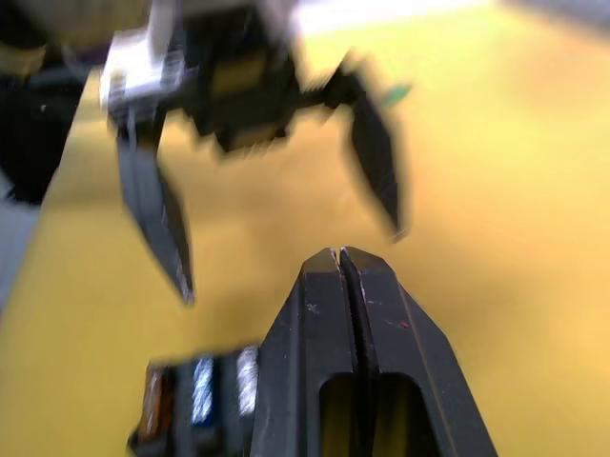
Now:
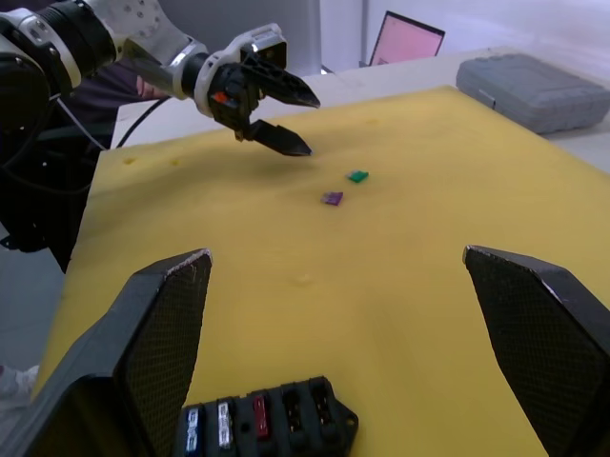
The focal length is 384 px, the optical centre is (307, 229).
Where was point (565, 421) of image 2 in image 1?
on the gripper
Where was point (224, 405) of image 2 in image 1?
[252, 355]
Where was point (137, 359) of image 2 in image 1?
on the gripper
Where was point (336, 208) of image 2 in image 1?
hidden
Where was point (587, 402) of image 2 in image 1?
on the gripper
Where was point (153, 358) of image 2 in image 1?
on the gripper
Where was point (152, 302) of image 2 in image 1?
on the gripper
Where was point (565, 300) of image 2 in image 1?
on the gripper
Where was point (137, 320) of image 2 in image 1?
on the gripper
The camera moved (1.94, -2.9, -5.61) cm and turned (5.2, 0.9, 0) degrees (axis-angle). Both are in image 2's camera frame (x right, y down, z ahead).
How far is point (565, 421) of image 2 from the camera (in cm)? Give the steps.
Match in image 1: it moves with the camera, so can't triangulate
Depth: about 6.6 cm
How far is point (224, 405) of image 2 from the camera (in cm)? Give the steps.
Match in image 1: (252, 355)
Lens distortion: small
Corrected for the turn = (252, 355) rotated by (-5.2, -0.9, 0) degrees = (244, 395)
Shift in x = 244 - 224 = 20 px
Pixels from centre = 244 - 307 = -63 px
Depth = (focal length * move right - pixels from centre * move ahead) / shift = (384 * 1.94 - (-63) * (-5.61)) / 20 = (744.96 - 353.43) / 20 = 391.53 / 20 = 19.6 cm
